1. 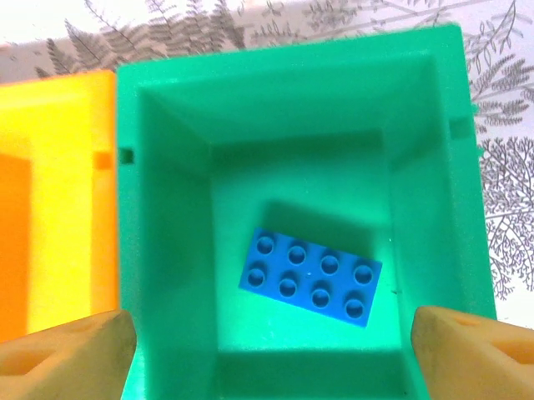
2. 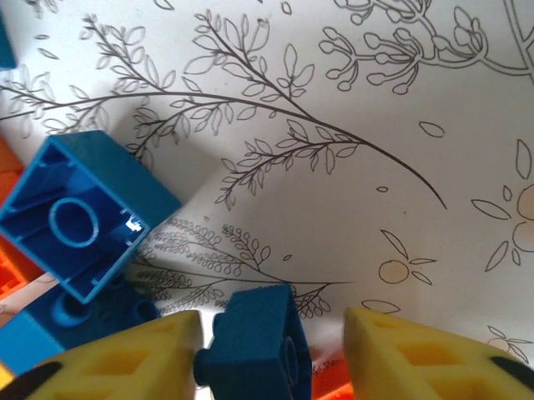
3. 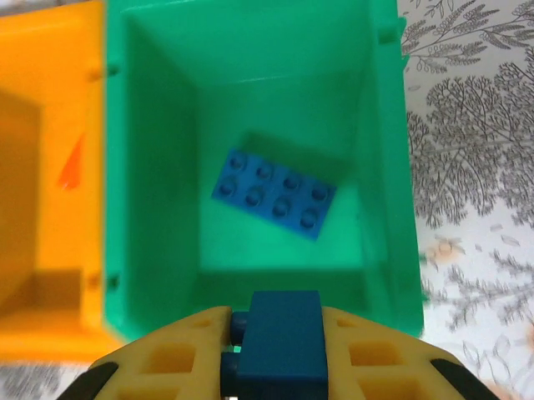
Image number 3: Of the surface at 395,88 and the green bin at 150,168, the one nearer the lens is the surface at 395,88.
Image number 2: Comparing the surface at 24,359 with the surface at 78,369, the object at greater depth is the surface at 24,359.
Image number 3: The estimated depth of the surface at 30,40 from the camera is 15.5 cm.
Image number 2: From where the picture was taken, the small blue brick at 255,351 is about 7.9 cm away.
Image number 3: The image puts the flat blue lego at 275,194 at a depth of 17.7 cm.
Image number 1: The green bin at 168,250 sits 12.7 cm from the camera.
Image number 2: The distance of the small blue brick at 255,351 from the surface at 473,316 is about 6.7 cm.
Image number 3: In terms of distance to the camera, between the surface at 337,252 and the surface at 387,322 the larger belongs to the surface at 337,252.
